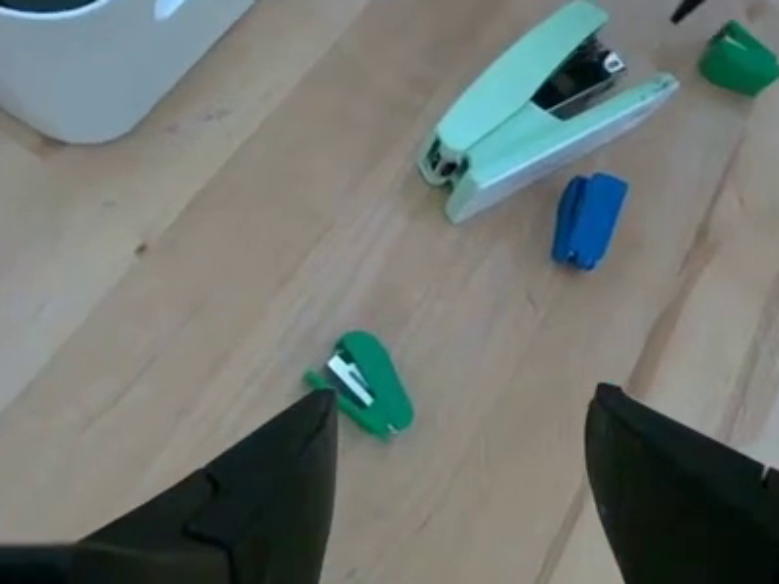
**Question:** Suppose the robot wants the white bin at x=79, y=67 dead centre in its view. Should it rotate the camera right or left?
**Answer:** left

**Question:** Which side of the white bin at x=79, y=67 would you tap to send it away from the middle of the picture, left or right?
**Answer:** right

